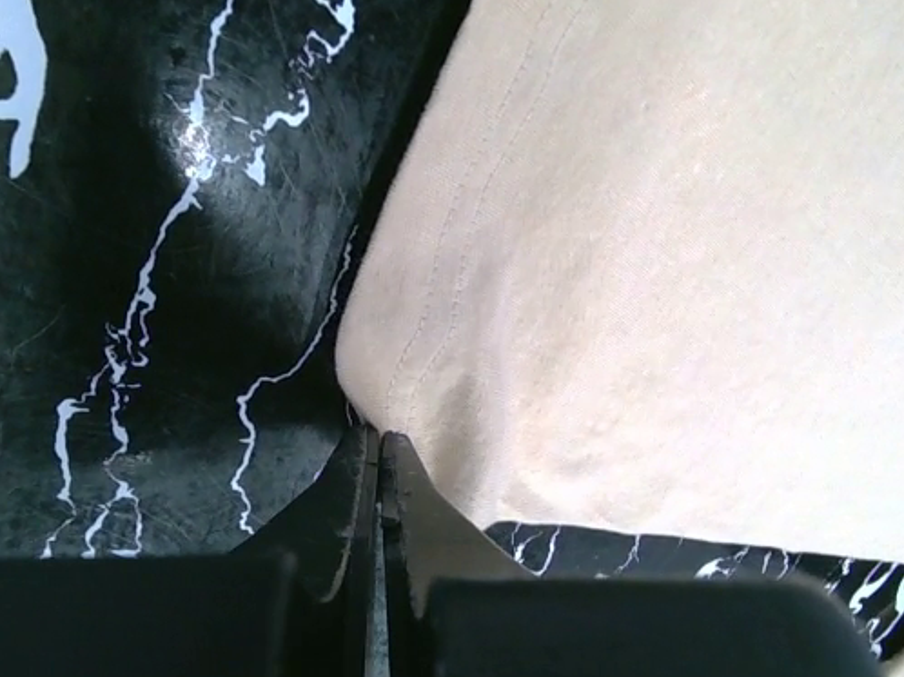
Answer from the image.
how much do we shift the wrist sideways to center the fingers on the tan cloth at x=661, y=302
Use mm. 72 millimeters to the right
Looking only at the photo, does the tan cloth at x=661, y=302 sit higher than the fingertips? Yes
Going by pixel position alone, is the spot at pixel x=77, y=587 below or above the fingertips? Below
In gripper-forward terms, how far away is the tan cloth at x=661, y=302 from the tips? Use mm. Approx. 49 millimeters
